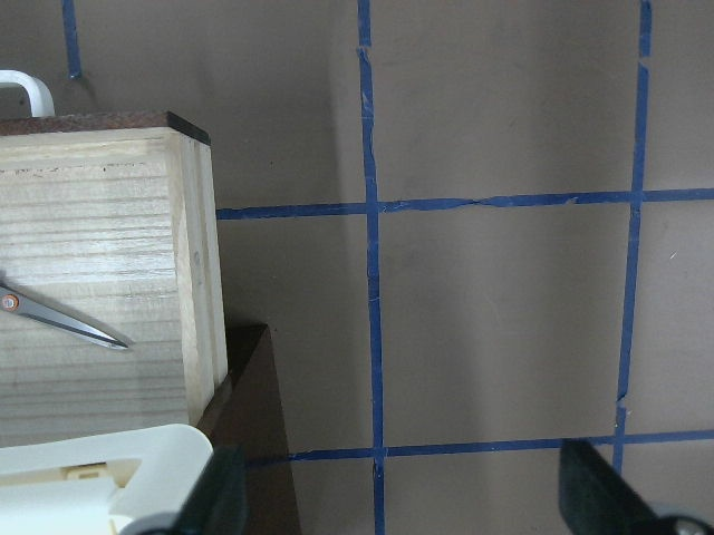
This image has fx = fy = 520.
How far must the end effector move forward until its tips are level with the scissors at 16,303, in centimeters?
Still 18.6 cm.
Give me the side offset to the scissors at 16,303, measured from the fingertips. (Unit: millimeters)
About 241 mm left.
